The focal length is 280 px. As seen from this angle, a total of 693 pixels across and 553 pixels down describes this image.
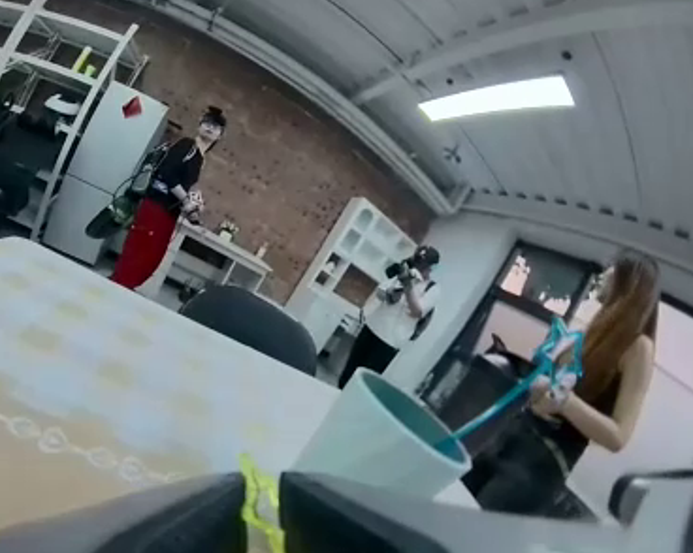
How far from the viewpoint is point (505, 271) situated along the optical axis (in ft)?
10.639

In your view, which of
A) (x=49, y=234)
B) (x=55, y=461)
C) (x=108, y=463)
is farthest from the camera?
(x=49, y=234)

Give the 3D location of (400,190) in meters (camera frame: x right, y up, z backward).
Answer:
(0.680, 1.060, -3.677)

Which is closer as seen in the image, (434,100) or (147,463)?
(147,463)

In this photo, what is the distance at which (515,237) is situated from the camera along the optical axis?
3.271 m

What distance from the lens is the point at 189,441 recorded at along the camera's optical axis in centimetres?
16.0

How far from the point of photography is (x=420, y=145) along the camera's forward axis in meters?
3.373

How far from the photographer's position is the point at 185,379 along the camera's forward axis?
0.746 ft

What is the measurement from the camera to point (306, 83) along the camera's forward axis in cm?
255.5

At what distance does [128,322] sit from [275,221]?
9.554 ft

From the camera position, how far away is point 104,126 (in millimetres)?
1607

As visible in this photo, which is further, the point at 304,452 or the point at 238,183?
the point at 238,183

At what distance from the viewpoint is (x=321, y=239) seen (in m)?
3.349

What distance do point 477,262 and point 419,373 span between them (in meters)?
1.397

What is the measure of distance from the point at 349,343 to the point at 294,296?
90.9cm

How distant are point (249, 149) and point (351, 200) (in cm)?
123.9

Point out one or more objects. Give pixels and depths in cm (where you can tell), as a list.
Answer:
- cup [385, 435]: 11.6 cm
- thin yellow-green stick [249, 508]

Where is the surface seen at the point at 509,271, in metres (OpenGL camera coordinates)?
(1.830, 0.097, -3.226)
